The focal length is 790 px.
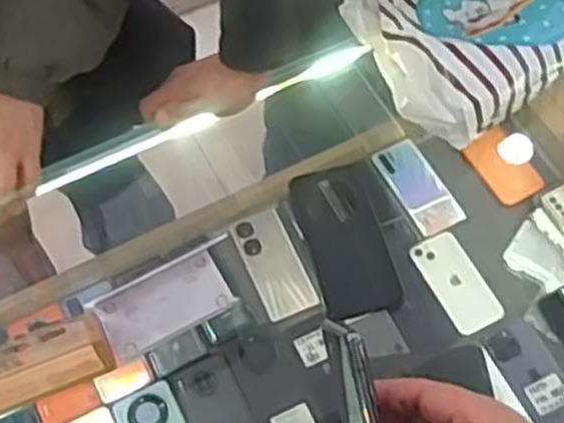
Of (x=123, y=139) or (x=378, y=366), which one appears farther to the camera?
(x=378, y=366)

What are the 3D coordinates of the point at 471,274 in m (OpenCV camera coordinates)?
(0.273, 0.091, 1.138)

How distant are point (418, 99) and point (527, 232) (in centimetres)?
41.2

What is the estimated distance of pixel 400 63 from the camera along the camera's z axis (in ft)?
2.90

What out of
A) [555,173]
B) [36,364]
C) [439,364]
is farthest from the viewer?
[555,173]

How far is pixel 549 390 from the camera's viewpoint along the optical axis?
1056mm

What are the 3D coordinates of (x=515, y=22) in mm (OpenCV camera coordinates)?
(256, -207, 864)

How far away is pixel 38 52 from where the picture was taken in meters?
0.79

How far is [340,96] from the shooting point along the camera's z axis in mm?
1237

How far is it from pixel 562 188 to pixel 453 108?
1.439 feet

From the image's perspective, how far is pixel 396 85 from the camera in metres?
0.89

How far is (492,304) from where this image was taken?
3.657ft

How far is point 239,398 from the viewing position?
3.482 feet

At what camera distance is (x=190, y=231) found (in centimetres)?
117.0

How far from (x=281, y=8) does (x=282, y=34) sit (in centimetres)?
3.0

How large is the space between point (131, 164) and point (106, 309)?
80.4 centimetres

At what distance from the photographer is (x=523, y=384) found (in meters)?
1.07

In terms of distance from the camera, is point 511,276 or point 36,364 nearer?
point 36,364

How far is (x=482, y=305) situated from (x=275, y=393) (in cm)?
31.8

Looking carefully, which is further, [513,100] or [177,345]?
[177,345]

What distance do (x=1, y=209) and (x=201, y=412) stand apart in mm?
403

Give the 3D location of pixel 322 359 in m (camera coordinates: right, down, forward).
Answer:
(0.056, 0.204, 1.087)

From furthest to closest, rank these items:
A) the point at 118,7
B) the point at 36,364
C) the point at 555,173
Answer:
1. the point at 555,173
2. the point at 118,7
3. the point at 36,364
